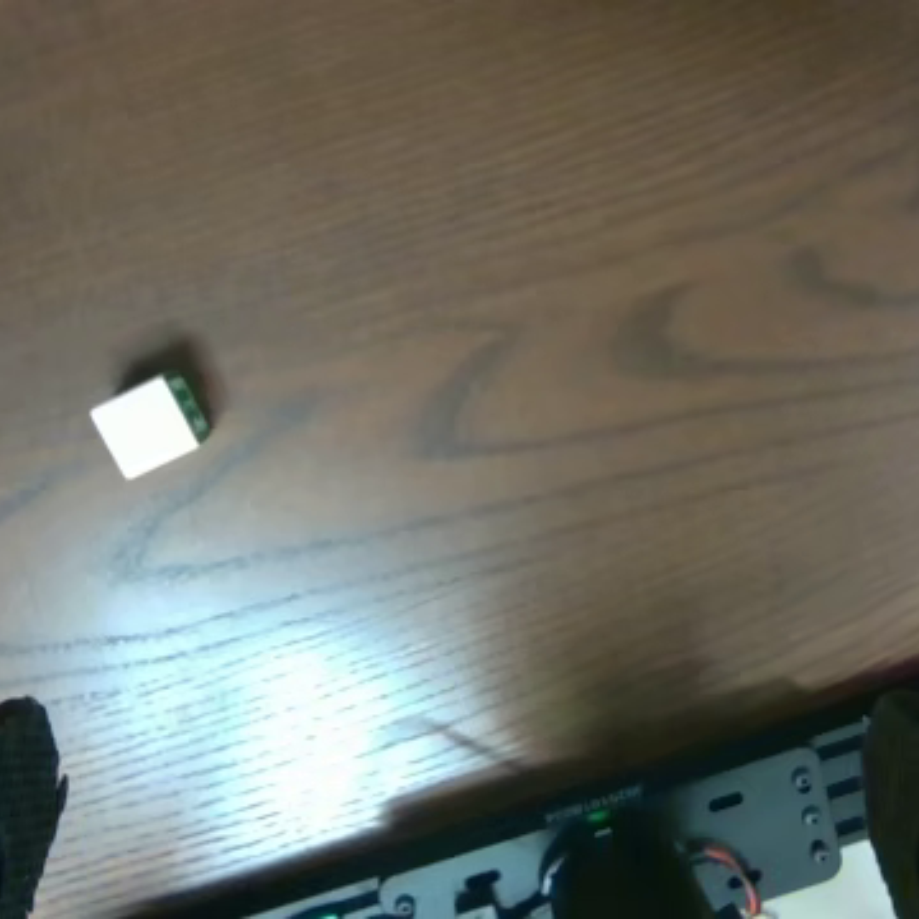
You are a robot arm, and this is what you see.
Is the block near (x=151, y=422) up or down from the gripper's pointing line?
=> down
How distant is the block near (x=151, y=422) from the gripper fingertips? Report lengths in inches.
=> 9.6
